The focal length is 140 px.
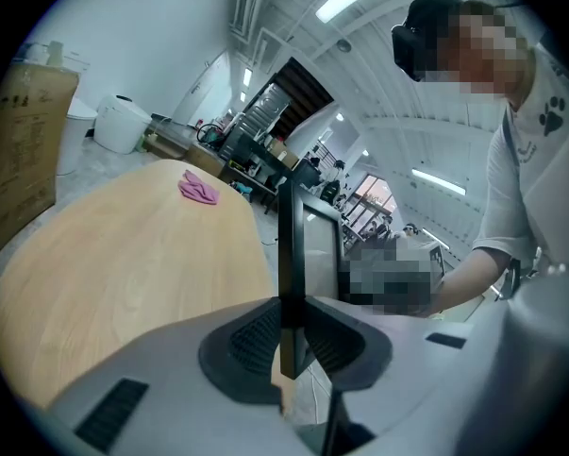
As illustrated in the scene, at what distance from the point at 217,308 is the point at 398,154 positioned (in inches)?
159.36

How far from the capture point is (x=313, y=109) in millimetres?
2738

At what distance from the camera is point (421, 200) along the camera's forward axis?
10.460 feet

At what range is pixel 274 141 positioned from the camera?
7.544ft

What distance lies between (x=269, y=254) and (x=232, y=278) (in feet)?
3.740

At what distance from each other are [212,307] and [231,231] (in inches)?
10.53

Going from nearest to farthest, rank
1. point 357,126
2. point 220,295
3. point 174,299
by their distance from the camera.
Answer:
point 174,299
point 220,295
point 357,126

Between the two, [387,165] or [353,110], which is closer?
[353,110]

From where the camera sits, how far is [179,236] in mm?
283

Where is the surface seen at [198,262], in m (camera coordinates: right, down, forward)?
(-0.178, 0.072, 0.267)

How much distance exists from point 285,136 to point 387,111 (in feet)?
8.944

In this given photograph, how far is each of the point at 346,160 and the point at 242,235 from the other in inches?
123.28

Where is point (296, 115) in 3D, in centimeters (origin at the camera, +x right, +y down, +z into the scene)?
(28.9, -286.5, 307.7)

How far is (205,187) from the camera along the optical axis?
506 mm

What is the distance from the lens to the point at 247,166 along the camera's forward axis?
2.476 m

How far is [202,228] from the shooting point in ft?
1.180

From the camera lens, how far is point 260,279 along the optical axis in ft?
1.153

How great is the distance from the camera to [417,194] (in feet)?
10.361

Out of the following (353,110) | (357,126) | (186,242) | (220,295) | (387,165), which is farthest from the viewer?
(387,165)

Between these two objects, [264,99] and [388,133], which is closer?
[264,99]

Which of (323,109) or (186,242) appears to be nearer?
(186,242)

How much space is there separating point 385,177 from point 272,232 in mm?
3751

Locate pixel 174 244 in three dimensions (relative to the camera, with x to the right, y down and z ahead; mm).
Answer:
(-230, 35, 255)
